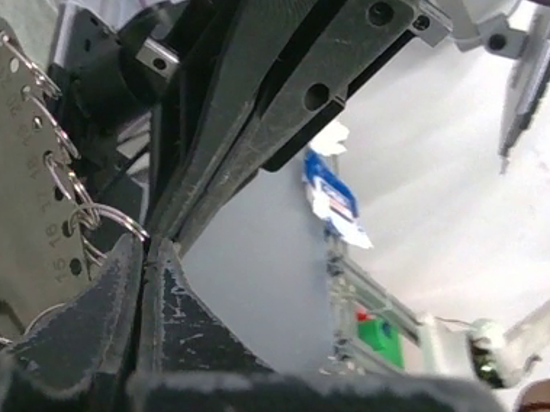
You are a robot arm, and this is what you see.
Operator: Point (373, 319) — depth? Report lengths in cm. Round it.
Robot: 99 centimeters from the camera.
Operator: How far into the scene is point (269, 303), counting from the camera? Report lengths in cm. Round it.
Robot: I'd say 74 centimeters.
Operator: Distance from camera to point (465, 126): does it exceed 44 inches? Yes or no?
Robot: yes
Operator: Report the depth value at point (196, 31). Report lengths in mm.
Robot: It's 241 millimeters away.
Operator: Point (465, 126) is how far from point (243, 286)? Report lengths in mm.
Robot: About 1049 millimeters, straight-line.
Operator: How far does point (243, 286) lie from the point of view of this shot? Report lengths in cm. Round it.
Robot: Close to 70 centimeters.
